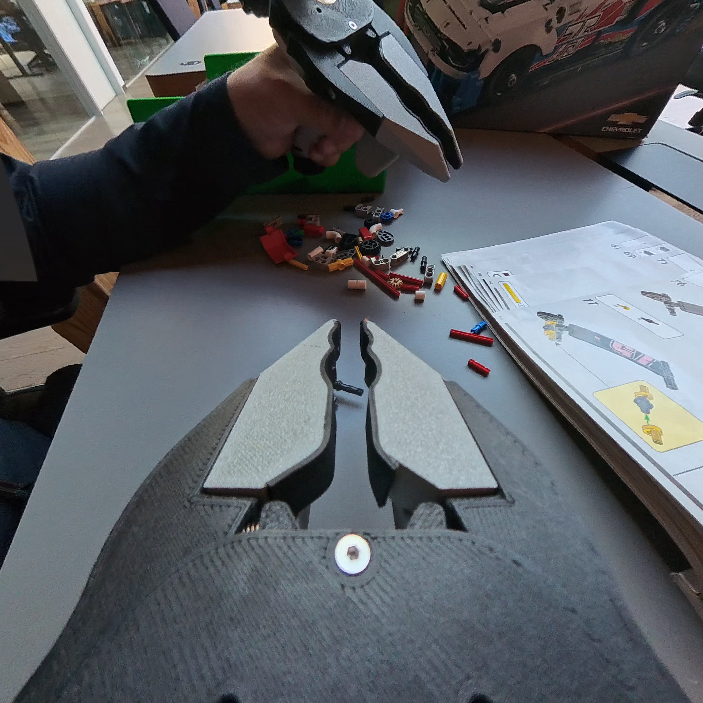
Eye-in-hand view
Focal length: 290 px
[request] What's the z-distance of the green bin seen at [334, 182] from the camera? Use cm. Roughly is fine.
[reply] approx. 36 centimetres
[request] Which object, the thin black pin seen at [348, 388] or the long red axle seen at [471, 338], has more distance to the camera?
[reply] the long red axle
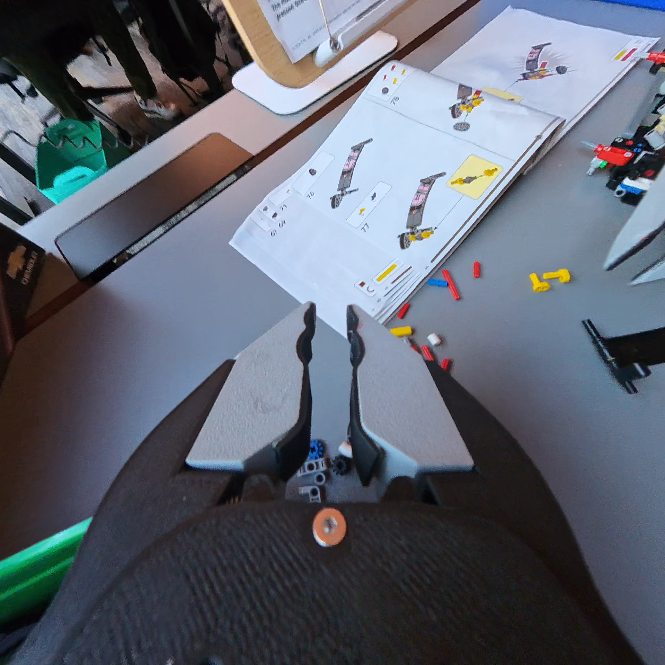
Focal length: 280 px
[request] What's the z-distance of pixel [383, 321] from the camera? Use cm. Roughly is fine.
[reply] approx. 24 centimetres
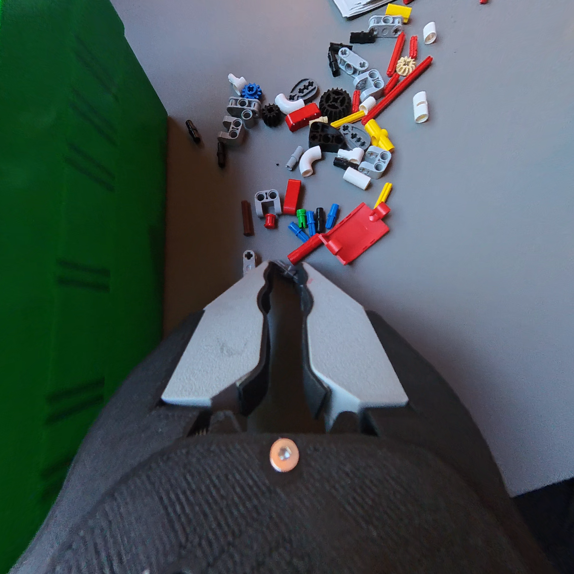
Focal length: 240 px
[request] What's the z-distance of the red curved panel seen at [354, 233] from the camera? Use cm. Roughly is fine.
[reply] approx. 15 centimetres
